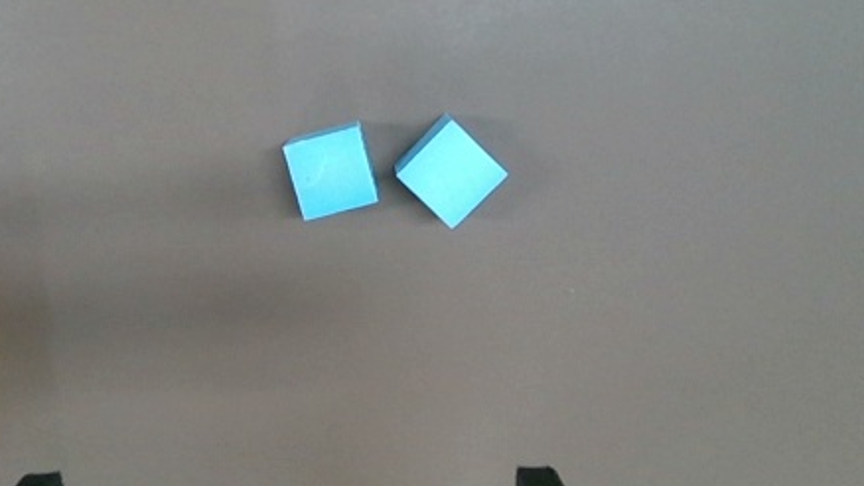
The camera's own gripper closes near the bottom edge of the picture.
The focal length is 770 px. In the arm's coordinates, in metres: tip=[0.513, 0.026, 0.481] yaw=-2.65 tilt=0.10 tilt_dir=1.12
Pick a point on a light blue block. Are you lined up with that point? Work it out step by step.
Light blue block: pixel (448, 170)
Where the gripper would land: (368, 185)
Offset right in the picture ≈ 0.061 m
Offset up in the picture ≈ 0.010 m
Picture right, in the arm's axes = (cos(yaw), sin(yaw)) = (cos(-2.65), sin(-2.65)) = (-0.882, -0.472)
Picture up, in the arm's axes = (-sin(yaw), cos(yaw)) = (0.472, -0.882)
Move = offset right · picture right + offset up · picture up = 0.061 · (-0.882, -0.472) + 0.010 · (0.472, -0.882) = (-0.049, -0.038) m
Goal = tip + move = (0.513, 0.026) + (-0.049, -0.038) = (0.464, -0.012) m
Length of the move = √((-0.049)² + (-0.038)²) = 0.062 m
Lined up (within 0.02 m)? 0.062 ≥ 0.02, so no
